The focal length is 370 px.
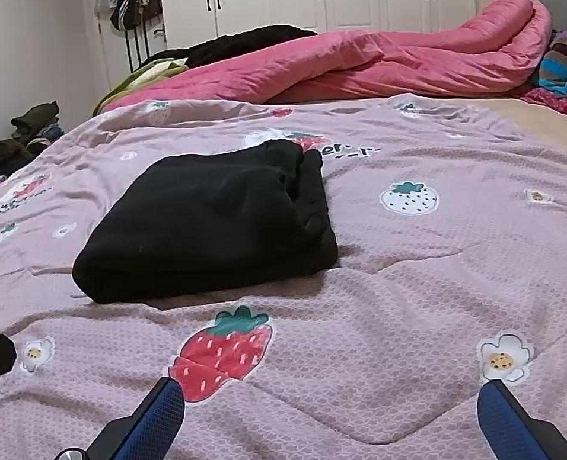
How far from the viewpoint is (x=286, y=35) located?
1.156 metres

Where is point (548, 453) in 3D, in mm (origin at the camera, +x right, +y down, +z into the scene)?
(59, 49, 54)

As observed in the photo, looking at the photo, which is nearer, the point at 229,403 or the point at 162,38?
the point at 229,403

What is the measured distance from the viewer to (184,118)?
0.809 meters

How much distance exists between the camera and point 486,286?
0.188m

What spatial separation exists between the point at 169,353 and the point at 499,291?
19.6 centimetres

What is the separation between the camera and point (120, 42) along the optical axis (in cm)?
289.5

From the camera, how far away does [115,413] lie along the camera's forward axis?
159 mm

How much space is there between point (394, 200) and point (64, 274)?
34.6cm

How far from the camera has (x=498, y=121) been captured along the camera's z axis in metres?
0.602

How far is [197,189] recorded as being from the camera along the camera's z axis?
0.285 metres

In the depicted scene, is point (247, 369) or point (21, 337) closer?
point (247, 369)

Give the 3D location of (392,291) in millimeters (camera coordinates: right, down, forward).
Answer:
(62, 34, 197)

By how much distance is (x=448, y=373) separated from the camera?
14.1cm

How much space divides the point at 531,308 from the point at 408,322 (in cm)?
7.4

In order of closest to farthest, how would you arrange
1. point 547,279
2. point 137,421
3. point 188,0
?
point 137,421, point 547,279, point 188,0

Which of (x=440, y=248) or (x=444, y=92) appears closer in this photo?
(x=440, y=248)

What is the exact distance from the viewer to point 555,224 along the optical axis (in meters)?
0.274

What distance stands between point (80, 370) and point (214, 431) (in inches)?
4.27

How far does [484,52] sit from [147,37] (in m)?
2.859

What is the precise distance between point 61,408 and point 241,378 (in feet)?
0.377

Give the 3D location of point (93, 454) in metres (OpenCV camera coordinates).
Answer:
(-0.047, 0.050, 0.065)

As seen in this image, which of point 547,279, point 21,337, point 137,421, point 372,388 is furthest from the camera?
point 21,337
